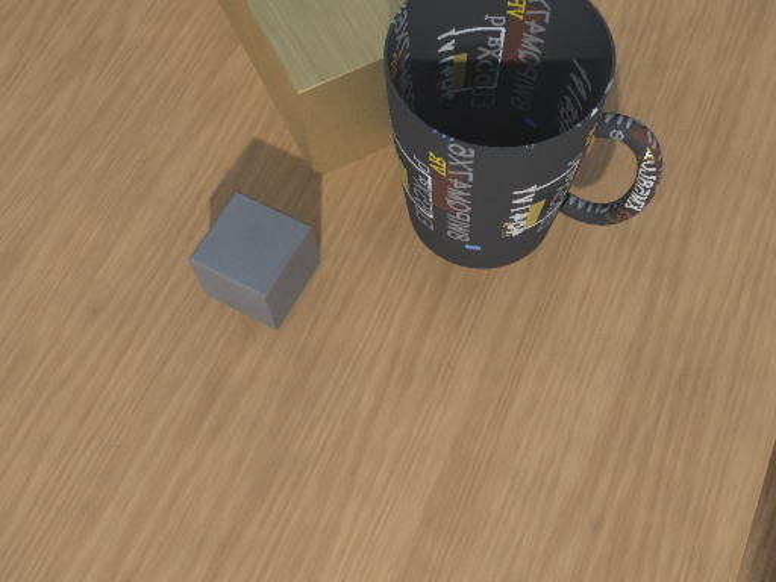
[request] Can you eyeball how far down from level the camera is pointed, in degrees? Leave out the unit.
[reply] 65
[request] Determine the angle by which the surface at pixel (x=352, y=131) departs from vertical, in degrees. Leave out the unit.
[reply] 0
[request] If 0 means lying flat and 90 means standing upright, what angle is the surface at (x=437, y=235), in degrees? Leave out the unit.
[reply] 84
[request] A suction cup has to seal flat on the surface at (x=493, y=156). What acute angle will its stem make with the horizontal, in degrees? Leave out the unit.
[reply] 1
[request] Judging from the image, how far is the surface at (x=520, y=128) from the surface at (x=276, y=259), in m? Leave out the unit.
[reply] 0.138
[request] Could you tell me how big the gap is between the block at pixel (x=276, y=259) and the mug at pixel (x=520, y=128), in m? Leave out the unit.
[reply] 0.044
